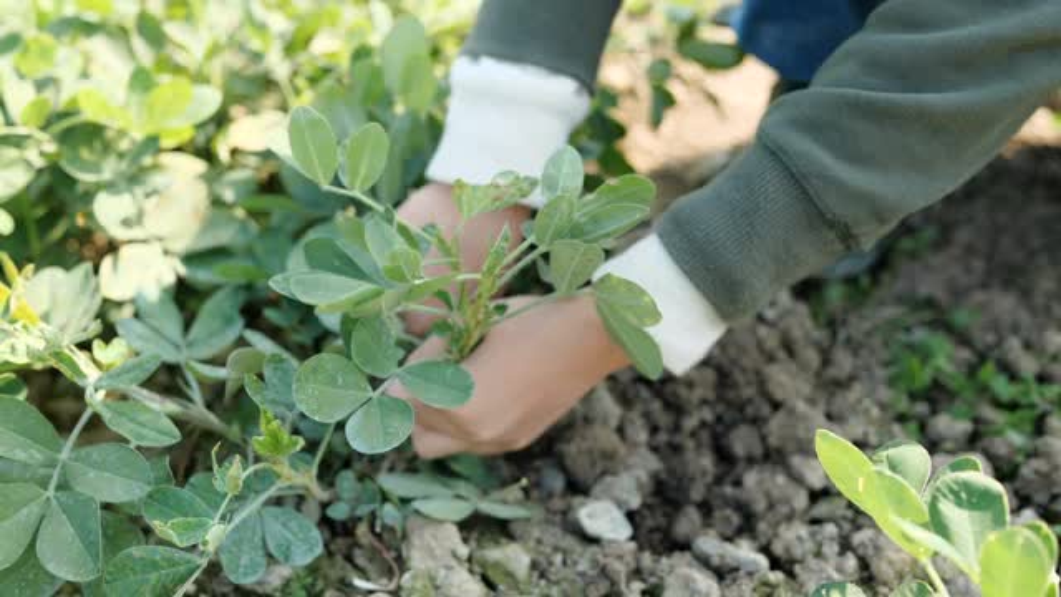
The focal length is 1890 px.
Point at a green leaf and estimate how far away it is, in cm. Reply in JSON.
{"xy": [324, 287], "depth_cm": 88.8}
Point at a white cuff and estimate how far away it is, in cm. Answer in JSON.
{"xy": [504, 120], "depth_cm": 109.0}
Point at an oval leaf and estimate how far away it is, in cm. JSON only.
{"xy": [110, 473], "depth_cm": 91.3}
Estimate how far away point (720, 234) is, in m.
0.999
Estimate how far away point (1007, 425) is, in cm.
112.8
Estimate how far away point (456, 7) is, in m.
1.268
